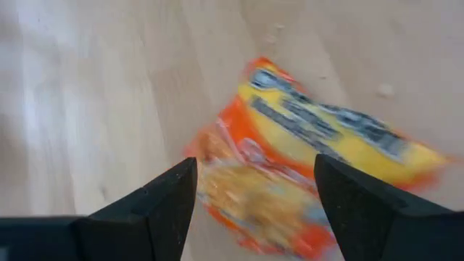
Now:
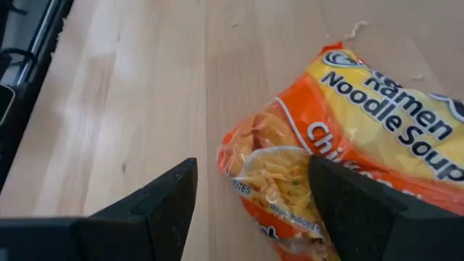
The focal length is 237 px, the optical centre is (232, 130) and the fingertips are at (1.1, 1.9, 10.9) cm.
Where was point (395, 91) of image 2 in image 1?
[300, 109]
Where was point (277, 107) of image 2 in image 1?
[218, 128]
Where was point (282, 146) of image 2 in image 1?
[227, 161]
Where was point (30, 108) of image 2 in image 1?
out of view
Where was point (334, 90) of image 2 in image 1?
[258, 112]
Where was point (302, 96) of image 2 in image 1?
[236, 117]
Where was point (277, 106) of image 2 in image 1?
[218, 128]
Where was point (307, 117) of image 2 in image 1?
[242, 136]
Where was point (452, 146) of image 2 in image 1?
[345, 147]
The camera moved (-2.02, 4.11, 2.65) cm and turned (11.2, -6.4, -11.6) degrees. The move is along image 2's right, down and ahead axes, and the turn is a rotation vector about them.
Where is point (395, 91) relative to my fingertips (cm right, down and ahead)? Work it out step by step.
Match in image 1: (300, 109)
Lens distortion: small
With the camera's turn undone = (300, 109) rotated by (-11.2, 6.4, 11.6) degrees = (328, 173)
Parallax in y = 173 - 91 = 82 px
Pixels from centre = 173 - 130 = 43 px
Depth = (focal length * move down - pixels from centre * move ahead) / parallax = (237 * 4.11 - 43 * 2.65) / 82 = (974.07 - 113.95) / 82 = 860.12 / 82 = 10.5 cm
Right of the camera = (x - centre x) * depth / focal length = (395 - 232) * 10.5 / 237 = 7.2 cm
Down from the camera = (y - centre y) * depth / focal length = (91 - 130) * 10.5 / 237 = -1.7 cm
Offset = (right, down, depth) - fingertips = (7.2, -1.7, 10.5) - (1.1, 1.9, 10.9) = (6.1, -3.6, -0.4) cm
Between the fingers? no
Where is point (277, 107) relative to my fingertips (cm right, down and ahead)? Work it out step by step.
Match in image 1: (218, 128)
Lens distortion: small
With the camera's turn undone = (218, 128) rotated by (-11.2, 6.4, 11.6) degrees = (240, 174)
Parallax in y = 174 - 107 = 67 px
Pixels from centre = 174 - 130 = 44 px
Depth = (focal length * move down - pixels from centre * move ahead) / parallax = (237 * 4.11 - 44 * 2.65) / 67 = (974.07 - 116.6) / 67 = 857.47 / 67 = 12.8 cm
Right of the camera = (x - centre x) * depth / focal length = (277 - 232) * 12.8 / 237 = 2.4 cm
Down from the camera = (y - centre y) * depth / focal length = (107 - 130) * 12.8 / 237 = -1.2 cm
Offset = (right, down, depth) - fingertips = (2.4, -1.2, 12.8) - (1.1, 1.9, 10.9) = (1.3, -3.1, 1.9) cm
Between the fingers? no
